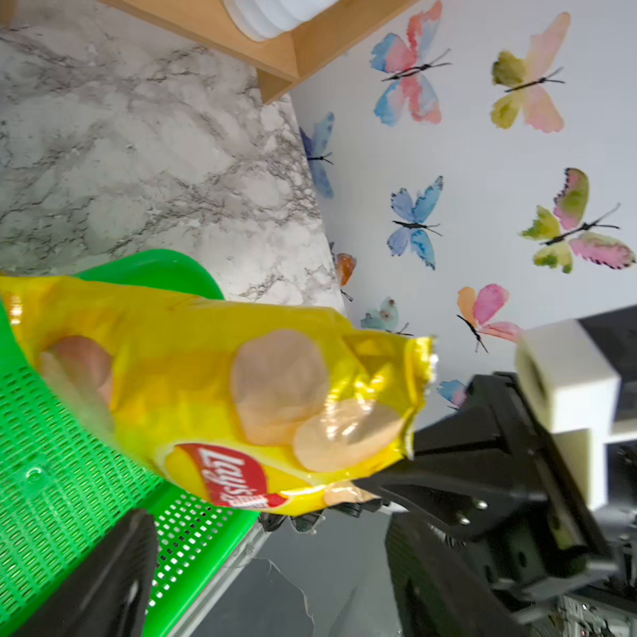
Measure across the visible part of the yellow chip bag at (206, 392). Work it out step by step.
Actual size ≈ 7.7 cm
Edge pixels: (194, 493), (217, 301)
Size in the image = √((217 − 194)² + (493 − 301)²) = 193 px
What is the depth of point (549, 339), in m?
0.13
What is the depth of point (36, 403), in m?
0.31
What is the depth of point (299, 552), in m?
0.55
